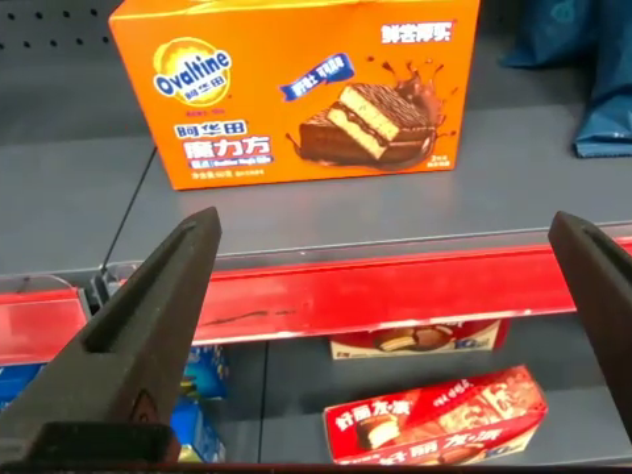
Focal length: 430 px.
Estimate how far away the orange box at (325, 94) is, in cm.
22.3
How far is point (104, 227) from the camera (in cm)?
24.2
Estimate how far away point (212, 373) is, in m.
0.560
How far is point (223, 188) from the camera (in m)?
0.262
